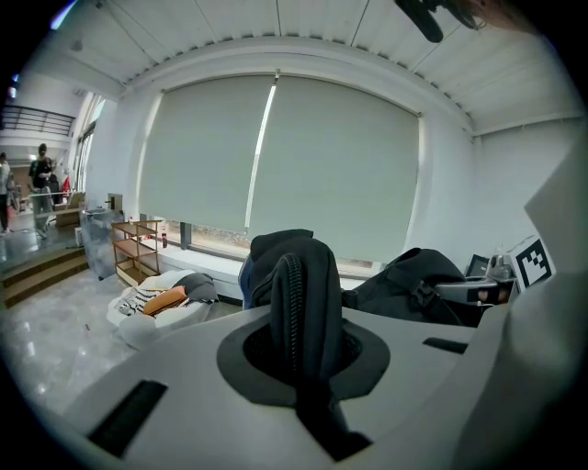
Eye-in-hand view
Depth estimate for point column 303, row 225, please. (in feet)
4.3 ft
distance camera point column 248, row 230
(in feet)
4.3 ft
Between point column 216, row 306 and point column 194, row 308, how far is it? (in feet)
1.8 ft
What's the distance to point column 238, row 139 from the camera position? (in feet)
3.7 ft
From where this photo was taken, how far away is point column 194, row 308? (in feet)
2.4 ft
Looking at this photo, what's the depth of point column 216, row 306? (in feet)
4.0 ft
